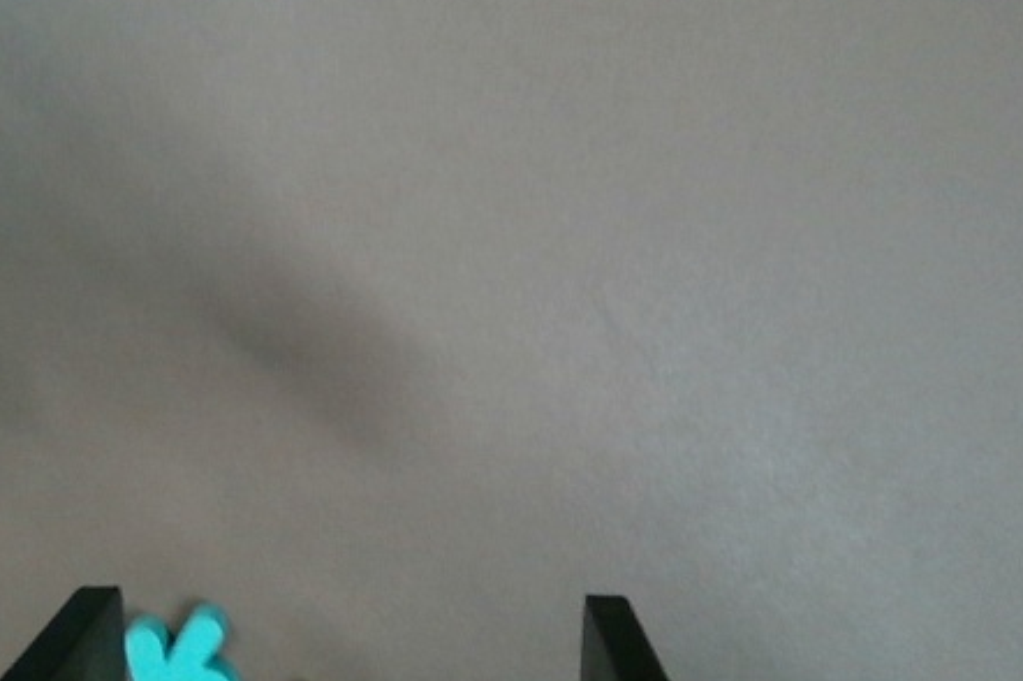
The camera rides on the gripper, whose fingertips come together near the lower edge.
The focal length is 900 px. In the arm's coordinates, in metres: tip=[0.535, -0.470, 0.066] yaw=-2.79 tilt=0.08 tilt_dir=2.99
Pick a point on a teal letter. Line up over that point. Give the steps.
Teal letter: at (186, 677)
Going straight down, the gripper lands at: (352, 512)
Gap right in the image ≈ -0.044 m
Gap up in the image ≈ -0.040 m
Image right, in the arm's axes = (cos(yaw), sin(yaw)) = (cos(-2.79), sin(-2.79)) = (-0.939, -0.344)
Image up, in the arm's axes = (-sin(yaw), cos(yaw)) = (0.344, -0.939)
Move = gap right × image right + gap up × image up = -0.044 × (-0.939, -0.344) + (-0.040) × (0.344, -0.939) = (0.028, 0.053) m
Goal = tip + move = (0.535, -0.470) + (0.028, 0.053) = (0.563, -0.417) m
Distance to move = √(0.028² + 0.053²) = 0.060 m
Lined up already (within 0.02 m)? 0.060 ≥ 0.02, so no
